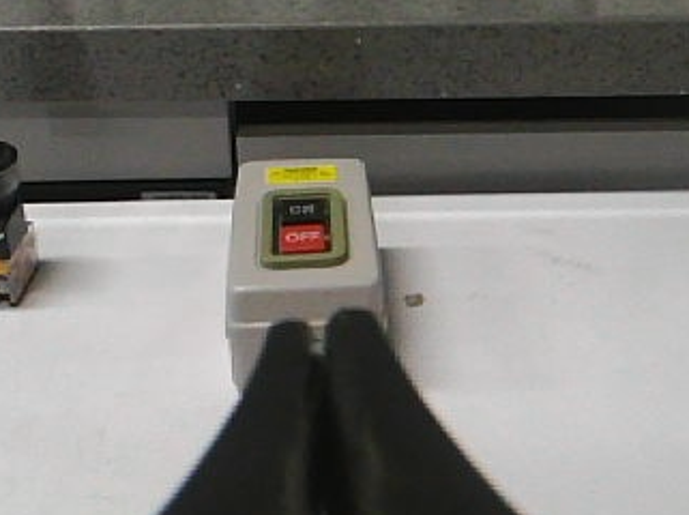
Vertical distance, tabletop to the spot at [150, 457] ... 0.0 centimetres
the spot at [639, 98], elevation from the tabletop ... 4.7 centimetres
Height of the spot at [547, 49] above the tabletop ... 8.1 centimetres
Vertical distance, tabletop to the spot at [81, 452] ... 0.0 centimetres
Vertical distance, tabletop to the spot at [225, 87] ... 6.4 centimetres
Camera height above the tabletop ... 26.6 centimetres
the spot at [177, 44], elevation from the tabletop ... 8.7 centimetres
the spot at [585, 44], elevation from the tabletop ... 8.4 centimetres
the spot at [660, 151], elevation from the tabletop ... 1.9 centimetres
